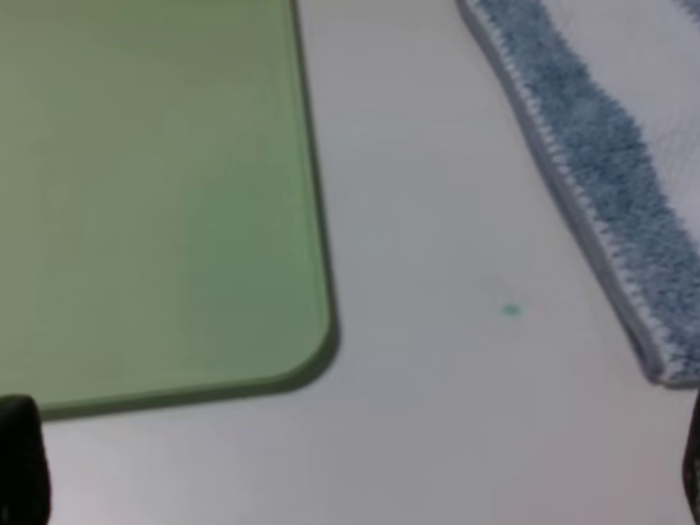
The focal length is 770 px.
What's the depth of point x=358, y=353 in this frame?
The camera is 39.5 cm from point x=358, y=353.
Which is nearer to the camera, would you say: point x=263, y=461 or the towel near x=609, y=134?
Looks like point x=263, y=461.
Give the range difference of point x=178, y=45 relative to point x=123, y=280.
Around 10.4 cm deeper.
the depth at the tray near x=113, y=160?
Approximately 46.1 cm.
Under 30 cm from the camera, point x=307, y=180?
No.
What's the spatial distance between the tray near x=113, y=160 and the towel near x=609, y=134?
About 29.5 cm apart.
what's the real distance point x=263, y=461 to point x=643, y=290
Roughly 21.2 cm in a straight line.
